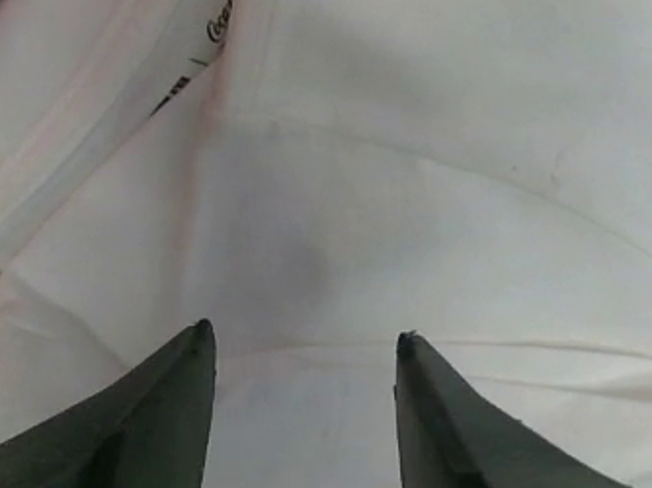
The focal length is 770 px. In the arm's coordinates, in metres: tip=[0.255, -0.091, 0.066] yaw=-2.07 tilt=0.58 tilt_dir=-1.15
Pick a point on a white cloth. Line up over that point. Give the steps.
White cloth: pixel (543, 110)
Spot straight below the gripper: (233, 240)
Gap right in the picture ≈ 0.089 m
Gap up in the picture ≈ 0.027 m
Picture right, in the arm's axes = (cos(yaw), sin(yaw)) = (cos(-2.07), sin(-2.07)) = (-0.479, -0.878)
Picture up, in the arm's axes = (-sin(yaw), cos(yaw)) = (0.878, -0.479)
Move = gap right × picture right + gap up × picture up = 0.089 × (-0.479, -0.878) + 0.027 × (0.878, -0.479) = (-0.019, -0.091) m
New position = tip + move = (0.255, -0.091) + (-0.019, -0.091) = (0.236, -0.182) m
Length of the move = √((-0.019)² + (-0.091)²) = 0.093 m
Already lined up (within 0.02 m)? 0.093 ≥ 0.02, so no
